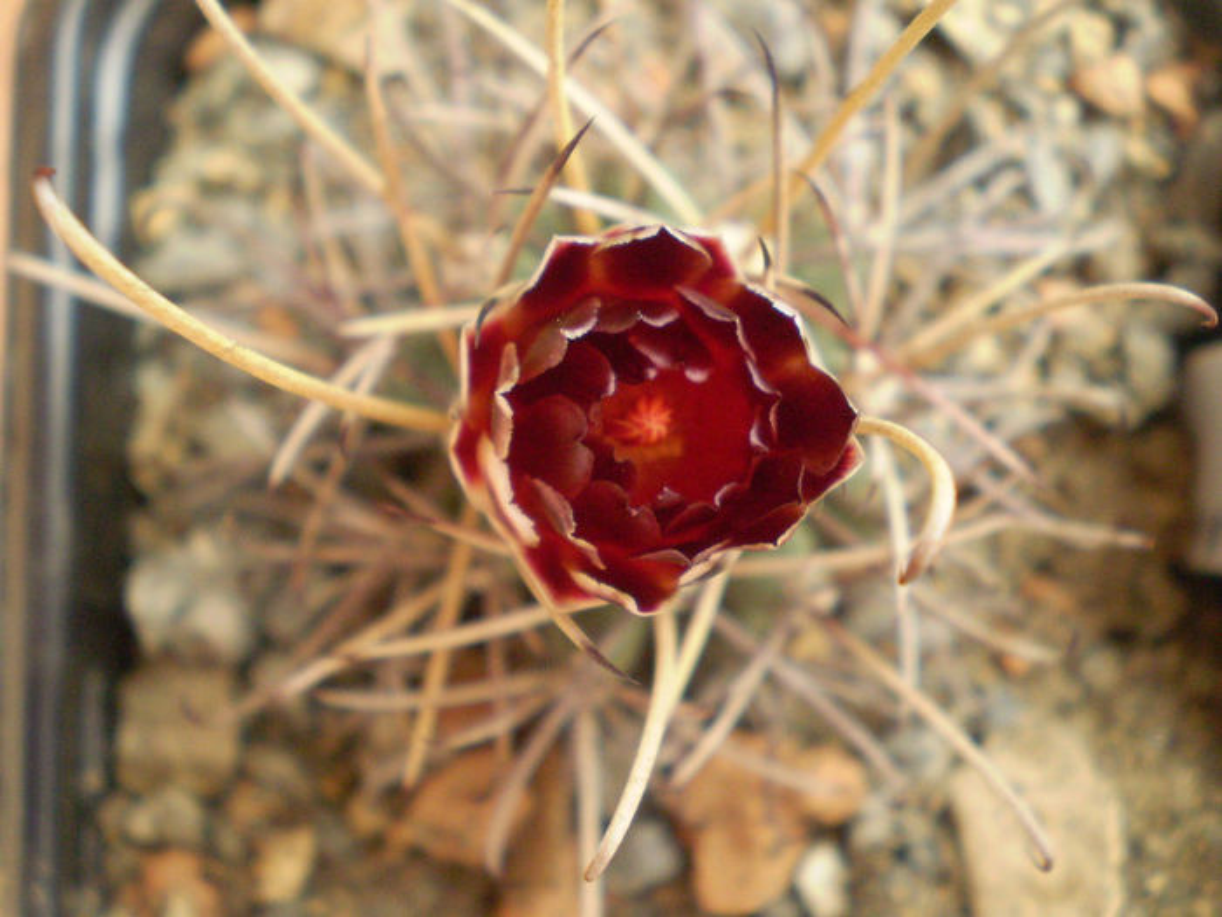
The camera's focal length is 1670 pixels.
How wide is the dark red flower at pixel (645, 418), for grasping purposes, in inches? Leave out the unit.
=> 1.0
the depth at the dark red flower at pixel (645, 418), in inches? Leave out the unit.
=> 4.4
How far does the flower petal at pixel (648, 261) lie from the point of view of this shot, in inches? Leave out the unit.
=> 4.2
